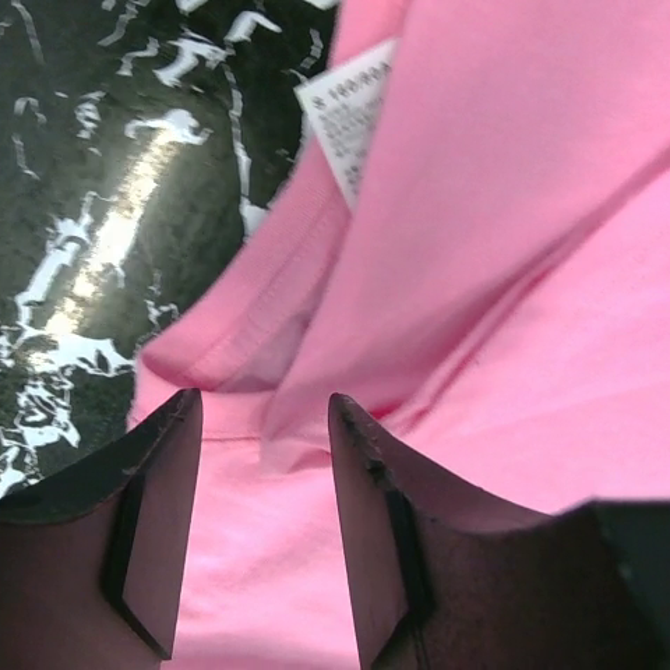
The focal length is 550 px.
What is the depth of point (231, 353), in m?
0.177
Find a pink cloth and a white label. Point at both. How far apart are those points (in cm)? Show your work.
Pink cloth: pixel (510, 300), depth: about 16.6 cm
White label: pixel (339, 101), depth: about 15.6 cm
Difference in the image plane: about 7.8 cm
Depth difference = 16.6 - 15.6 = 1.0 cm
Total distance = sqrt(difference in the image plane^2 + depth difference^2) = sqrt(7.8^2 + 1.0^2) = 7.9 cm
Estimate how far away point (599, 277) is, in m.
0.163
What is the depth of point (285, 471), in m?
0.189
